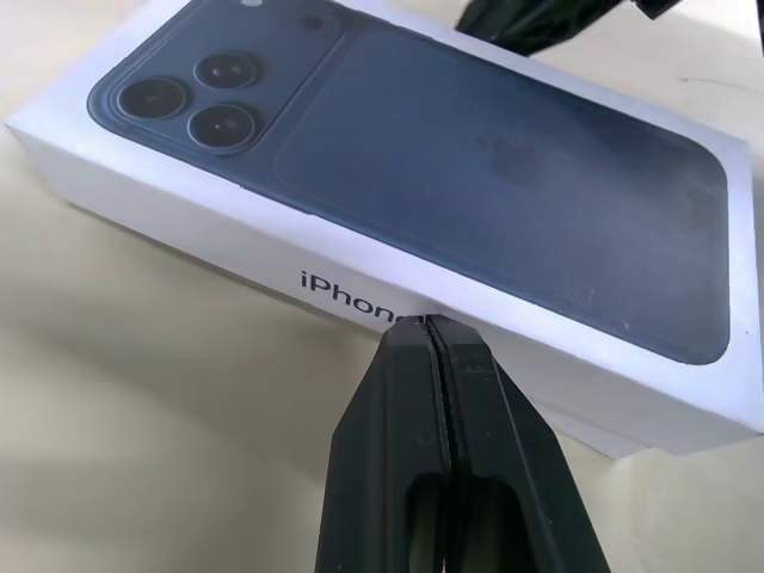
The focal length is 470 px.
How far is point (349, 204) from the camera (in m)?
0.10
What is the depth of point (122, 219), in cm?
11.8
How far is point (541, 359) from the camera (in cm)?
9.7
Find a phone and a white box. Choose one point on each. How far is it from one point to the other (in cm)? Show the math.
Phone: pixel (581, 209), depth: about 11.3 cm
White box: pixel (618, 396), depth: about 9.8 cm
Gap in the image plane: about 4.2 cm
Depth gap = 11.3 - 9.8 = 1.5 cm
Straight-line distance = sqrt(gap in the image plane^2 + depth gap^2) = sqrt(4.2^2 + 1.5^2) = 4.5 cm
